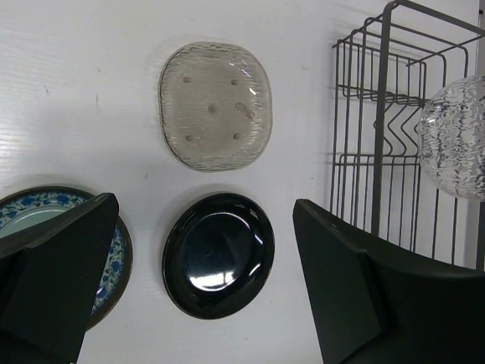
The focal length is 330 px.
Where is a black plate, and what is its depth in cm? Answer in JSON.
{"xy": [219, 247], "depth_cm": 39.6}
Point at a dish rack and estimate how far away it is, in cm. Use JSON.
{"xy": [394, 65], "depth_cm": 53.6}
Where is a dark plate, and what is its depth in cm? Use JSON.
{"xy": [28, 208], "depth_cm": 29.8}
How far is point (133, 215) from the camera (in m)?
0.35
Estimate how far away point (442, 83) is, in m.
0.59
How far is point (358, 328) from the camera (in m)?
0.08
